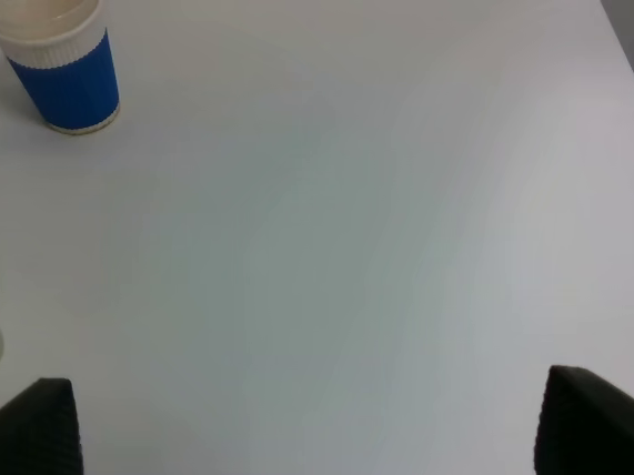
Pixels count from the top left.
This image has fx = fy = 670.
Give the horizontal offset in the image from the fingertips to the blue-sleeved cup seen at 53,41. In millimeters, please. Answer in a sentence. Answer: The lateral offset of the blue-sleeved cup seen at 53,41 from the gripper fingertips is 147 mm left.
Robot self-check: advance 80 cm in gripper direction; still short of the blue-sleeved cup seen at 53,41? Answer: no
